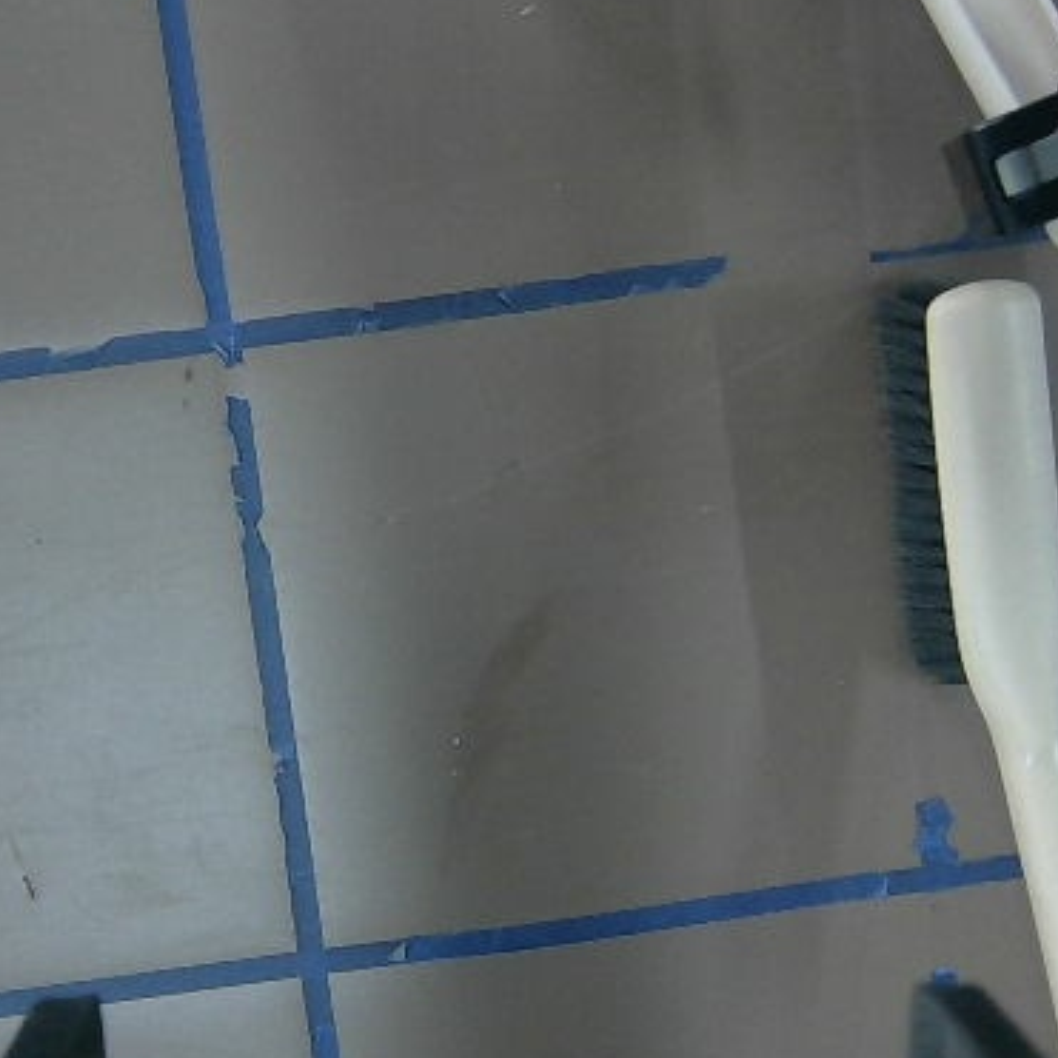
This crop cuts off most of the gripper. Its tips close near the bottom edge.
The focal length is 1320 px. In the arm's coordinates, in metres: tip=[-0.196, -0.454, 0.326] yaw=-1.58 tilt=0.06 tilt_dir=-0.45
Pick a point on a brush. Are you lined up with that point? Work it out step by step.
Brush: at (962, 349)
Going straight down, the gripper lands at: (415, 651)
Gap right in the picture ≈ 0.181 m
Gap up in the picture ≈ 0.104 m
Picture right, in the arm's axes = (cos(yaw), sin(yaw)) = (cos(-1.58), sin(-1.58)) = (-0.009, -1.000)
Picture up, in the arm's axes = (-sin(yaw), cos(yaw)) = (1.000, -0.009)
Move = gap right * picture right + gap up * picture up = 0.181 * (-0.009, -1.000) + 0.104 * (1.000, -0.009) = (0.102, -0.182) m
Goal = tip + move = (-0.196, -0.454) + (0.102, -0.182) = (-0.094, -0.636) m
Distance to move = sqrt(0.102^2 + (-0.182)^2) = 0.209 m
Lined up (within 0.02 m)? 0.209 >= 0.02, so no
